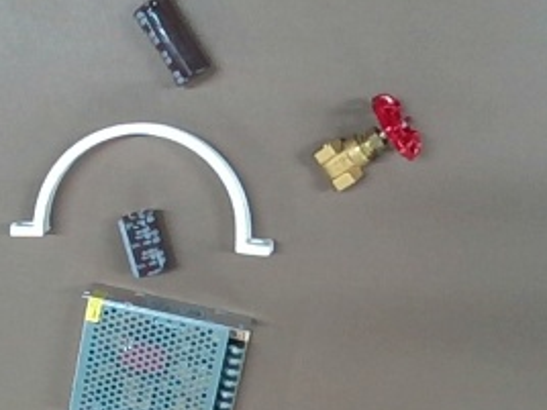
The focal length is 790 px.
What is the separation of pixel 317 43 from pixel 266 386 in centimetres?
27.2

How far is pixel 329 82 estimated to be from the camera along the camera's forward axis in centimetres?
59.8

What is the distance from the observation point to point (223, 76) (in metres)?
0.599

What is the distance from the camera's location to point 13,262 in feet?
2.037

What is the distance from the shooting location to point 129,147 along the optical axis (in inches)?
23.88

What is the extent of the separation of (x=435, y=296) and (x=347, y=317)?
71mm

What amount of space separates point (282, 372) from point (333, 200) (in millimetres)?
145

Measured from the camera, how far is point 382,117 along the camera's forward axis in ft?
1.847

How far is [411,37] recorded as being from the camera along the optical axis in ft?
1.946

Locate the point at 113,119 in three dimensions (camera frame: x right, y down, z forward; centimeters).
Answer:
(-12.2, -6.5, 60.4)

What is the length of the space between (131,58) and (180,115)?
2.19 inches

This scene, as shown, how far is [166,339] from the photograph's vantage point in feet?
1.944

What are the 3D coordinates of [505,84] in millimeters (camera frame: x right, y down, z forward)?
(172, -89, 598)

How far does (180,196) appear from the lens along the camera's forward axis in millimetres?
612

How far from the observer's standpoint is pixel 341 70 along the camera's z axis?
597 mm

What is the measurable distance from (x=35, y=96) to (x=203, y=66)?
0.132 metres

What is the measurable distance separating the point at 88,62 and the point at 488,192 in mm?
319

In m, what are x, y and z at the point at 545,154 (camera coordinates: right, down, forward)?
(0.205, -0.038, 0.606)
